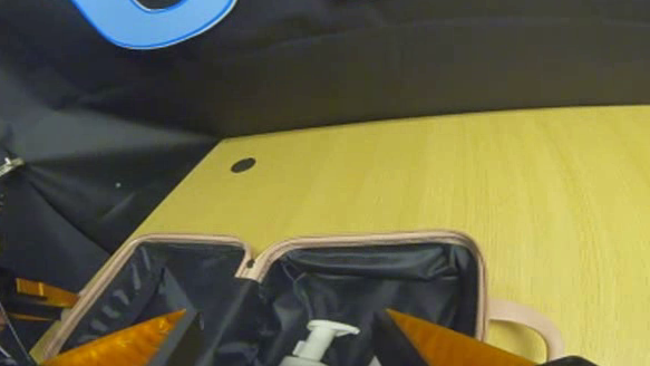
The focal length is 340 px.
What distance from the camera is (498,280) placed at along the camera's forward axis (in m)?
0.336

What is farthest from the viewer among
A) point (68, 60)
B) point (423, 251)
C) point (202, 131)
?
point (202, 131)

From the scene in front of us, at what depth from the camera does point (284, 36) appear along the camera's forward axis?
1.678ft

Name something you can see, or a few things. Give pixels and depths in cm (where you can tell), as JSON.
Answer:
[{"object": "yellow wooden table", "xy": [565, 201]}, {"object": "small pink suitcase", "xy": [369, 246], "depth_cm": 35.2}]

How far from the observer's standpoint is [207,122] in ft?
2.179

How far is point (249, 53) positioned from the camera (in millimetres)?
545

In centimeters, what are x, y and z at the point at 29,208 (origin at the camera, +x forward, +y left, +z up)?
(60.8, 75.1, -5.7)

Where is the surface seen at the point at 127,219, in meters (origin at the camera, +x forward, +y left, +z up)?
(0.793, 0.527, -0.105)

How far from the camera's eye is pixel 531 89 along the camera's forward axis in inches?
19.41

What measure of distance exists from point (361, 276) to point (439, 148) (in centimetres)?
31.3

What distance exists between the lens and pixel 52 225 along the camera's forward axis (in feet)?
2.263

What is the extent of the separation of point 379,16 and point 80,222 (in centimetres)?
90.6

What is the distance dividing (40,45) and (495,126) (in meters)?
0.875

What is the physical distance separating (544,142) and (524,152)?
52 mm

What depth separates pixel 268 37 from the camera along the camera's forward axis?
0.514 metres

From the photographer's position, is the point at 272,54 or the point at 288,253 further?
the point at 272,54

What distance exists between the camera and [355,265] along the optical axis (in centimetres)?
35.2

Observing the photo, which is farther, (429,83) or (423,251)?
(429,83)
